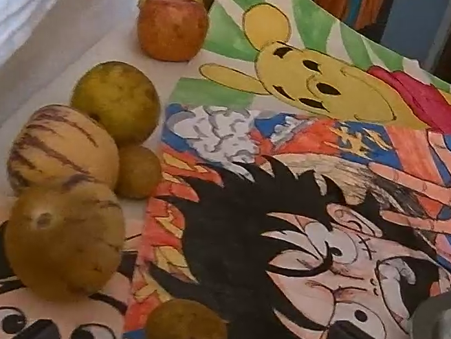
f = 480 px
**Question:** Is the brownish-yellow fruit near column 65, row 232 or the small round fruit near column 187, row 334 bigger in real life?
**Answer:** brownish-yellow fruit

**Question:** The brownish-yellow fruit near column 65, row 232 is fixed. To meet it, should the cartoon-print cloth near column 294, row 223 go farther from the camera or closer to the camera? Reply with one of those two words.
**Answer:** closer

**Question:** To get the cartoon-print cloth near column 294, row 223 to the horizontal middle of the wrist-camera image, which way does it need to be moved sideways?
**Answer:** left

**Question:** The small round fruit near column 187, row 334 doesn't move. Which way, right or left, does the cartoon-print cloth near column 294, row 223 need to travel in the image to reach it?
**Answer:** left

